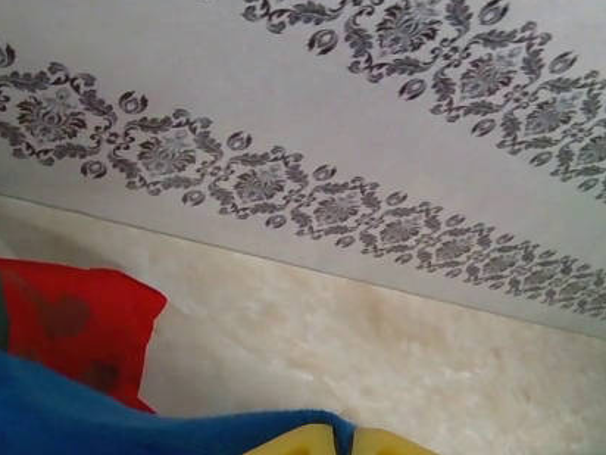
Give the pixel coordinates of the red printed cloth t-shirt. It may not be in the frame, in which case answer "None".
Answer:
(78, 326)
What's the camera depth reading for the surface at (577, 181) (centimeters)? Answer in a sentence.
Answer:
The depth is 39.6 centimetres.
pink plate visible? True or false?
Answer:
False.
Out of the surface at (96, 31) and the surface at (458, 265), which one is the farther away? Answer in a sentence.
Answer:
The surface at (458, 265) is farther.
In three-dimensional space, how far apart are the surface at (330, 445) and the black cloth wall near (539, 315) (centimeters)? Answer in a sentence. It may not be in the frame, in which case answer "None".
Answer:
None
